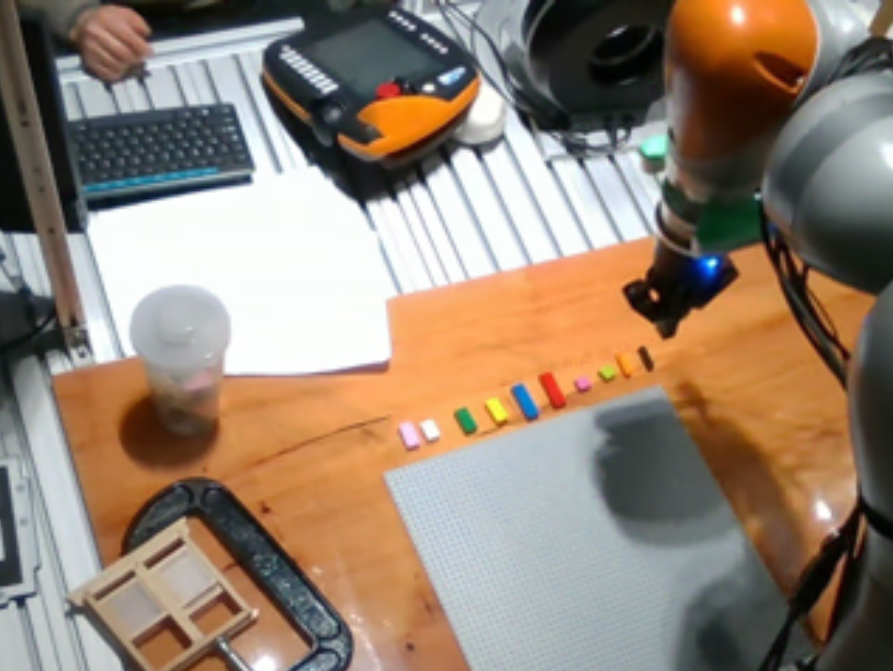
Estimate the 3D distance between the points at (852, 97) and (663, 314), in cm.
44.9
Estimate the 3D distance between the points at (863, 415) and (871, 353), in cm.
4.2
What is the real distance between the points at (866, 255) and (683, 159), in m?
0.288
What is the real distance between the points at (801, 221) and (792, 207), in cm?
2.1
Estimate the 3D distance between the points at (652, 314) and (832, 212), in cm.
44.3
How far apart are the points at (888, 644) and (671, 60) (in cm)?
51.7
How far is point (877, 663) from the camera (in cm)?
91.3
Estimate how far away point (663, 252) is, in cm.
127.5
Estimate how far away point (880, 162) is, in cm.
88.4
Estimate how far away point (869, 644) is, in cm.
91.9
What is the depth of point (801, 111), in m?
0.944
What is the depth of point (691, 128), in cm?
109.7
